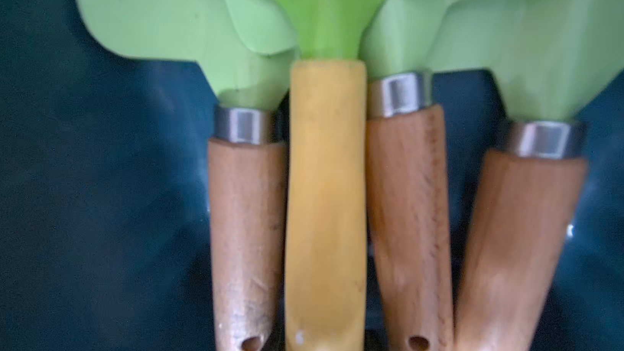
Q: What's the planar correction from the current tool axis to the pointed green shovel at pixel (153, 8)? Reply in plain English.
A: Jog 4.0 cm left and 9.7 cm up.
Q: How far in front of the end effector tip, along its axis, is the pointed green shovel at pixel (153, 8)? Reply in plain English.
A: 0.8 cm.
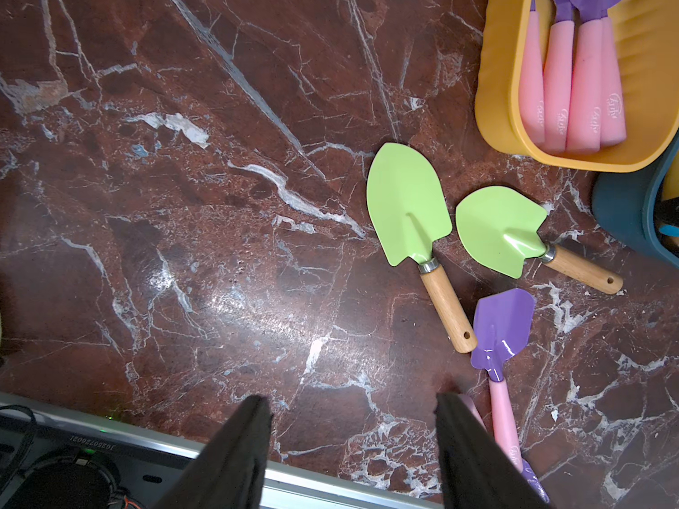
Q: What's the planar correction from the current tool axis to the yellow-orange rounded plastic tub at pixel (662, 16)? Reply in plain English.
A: Jog 26.1 cm right and 12.9 cm up.
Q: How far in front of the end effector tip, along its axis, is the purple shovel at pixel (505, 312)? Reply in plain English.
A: 18.0 cm.
